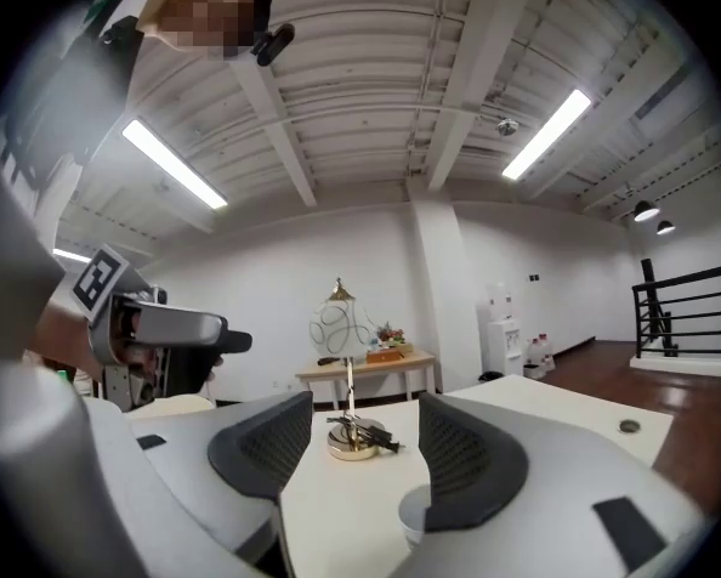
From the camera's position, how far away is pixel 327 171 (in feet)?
7.356

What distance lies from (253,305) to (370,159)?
251.6 cm

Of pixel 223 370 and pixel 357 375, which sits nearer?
pixel 357 375

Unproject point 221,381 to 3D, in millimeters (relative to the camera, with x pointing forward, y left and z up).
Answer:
(2222, 2139, -1381)

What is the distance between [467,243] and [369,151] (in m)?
1.851

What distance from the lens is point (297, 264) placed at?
7.992 feet

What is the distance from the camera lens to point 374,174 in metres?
2.396

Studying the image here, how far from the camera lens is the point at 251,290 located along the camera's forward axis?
7.878 ft

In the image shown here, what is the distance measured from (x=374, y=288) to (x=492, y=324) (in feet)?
5.174

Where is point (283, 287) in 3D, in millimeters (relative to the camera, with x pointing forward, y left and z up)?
(2395, 1047, 31)

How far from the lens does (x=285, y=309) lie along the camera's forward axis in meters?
2.352

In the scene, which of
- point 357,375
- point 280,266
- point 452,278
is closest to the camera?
point 357,375

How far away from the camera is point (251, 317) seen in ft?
7.705

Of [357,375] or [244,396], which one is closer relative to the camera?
[357,375]

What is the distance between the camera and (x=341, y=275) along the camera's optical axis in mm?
2399

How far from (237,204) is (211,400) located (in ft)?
9.005

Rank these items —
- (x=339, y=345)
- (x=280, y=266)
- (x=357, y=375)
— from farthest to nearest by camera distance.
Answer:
1. (x=280, y=266)
2. (x=357, y=375)
3. (x=339, y=345)

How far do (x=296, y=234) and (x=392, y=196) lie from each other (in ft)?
4.864

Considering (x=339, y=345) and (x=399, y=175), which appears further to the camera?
(x=399, y=175)

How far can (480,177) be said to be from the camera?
247.6 centimetres

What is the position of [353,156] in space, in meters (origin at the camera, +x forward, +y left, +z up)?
(2.036, 0.093, 1.665)

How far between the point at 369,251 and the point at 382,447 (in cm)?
227.8

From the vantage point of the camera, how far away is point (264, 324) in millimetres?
2330
